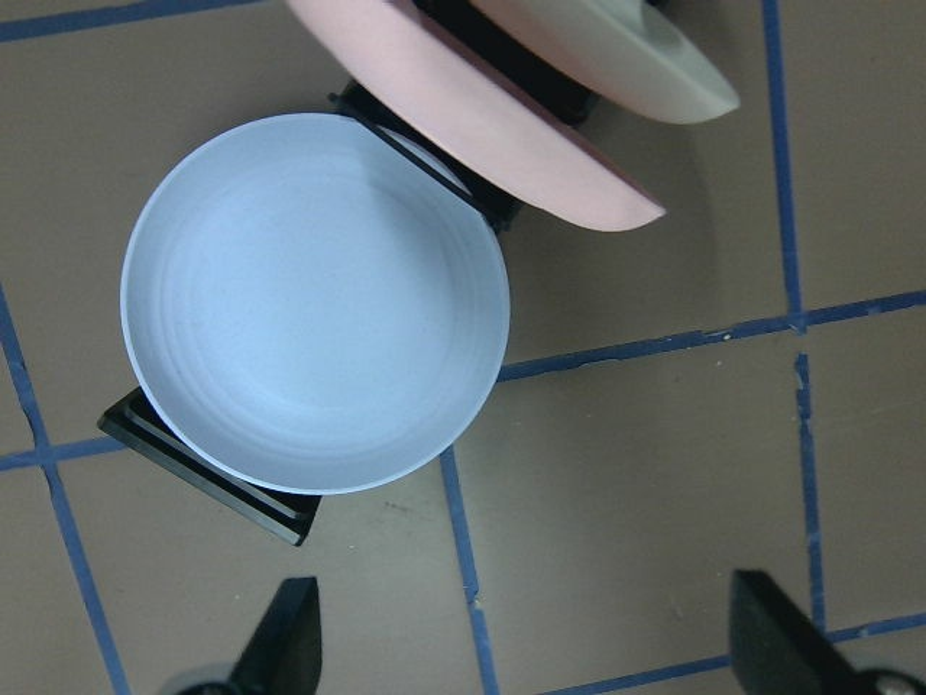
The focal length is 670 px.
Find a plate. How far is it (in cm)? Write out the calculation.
Position in the image: (316, 296)
Edge pixels: (154, 195), (464, 427)
Apparent size = √((464 − 154)² + (427 − 195)²) = 387 px
Actual size ≈ 20.2 cm
Distance = focal length × actual size ÷ apparent size = 670 × 20.2 ÷ 387 = 35.0 cm
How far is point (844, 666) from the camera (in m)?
0.111
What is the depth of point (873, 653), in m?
0.495
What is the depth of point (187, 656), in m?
0.448
